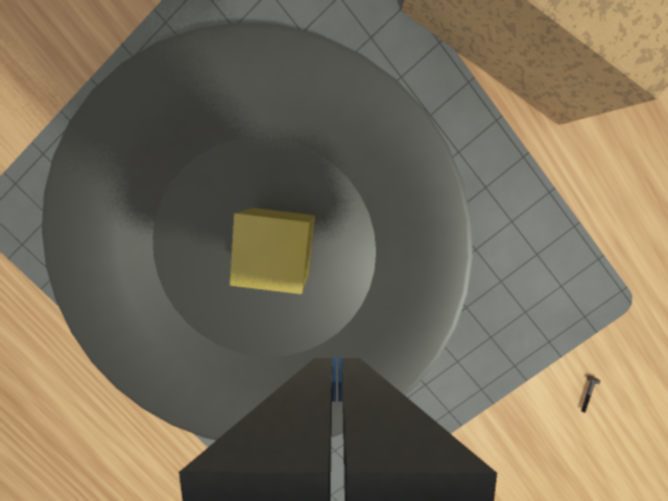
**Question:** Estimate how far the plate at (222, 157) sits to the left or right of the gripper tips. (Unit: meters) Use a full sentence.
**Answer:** The horizontal offset in the image from the tool tip to the plate at (222, 157) is 0.066 meters left.

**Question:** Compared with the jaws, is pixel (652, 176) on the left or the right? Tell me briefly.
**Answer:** Relative to my fingers, pixel (652, 176) is on my right.

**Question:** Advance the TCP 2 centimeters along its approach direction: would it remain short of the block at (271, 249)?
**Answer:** yes

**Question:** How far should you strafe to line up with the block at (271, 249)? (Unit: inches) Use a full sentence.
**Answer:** The arm's lateral step to align the jaws with the block at (271, 249) is 1.3 inches left.

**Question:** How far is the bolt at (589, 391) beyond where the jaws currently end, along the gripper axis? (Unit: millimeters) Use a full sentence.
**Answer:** The bolt at (589, 391) lies ahead of the gripper tips, along the gripper axis, by 88 millimeters.

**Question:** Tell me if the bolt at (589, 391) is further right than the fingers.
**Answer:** yes

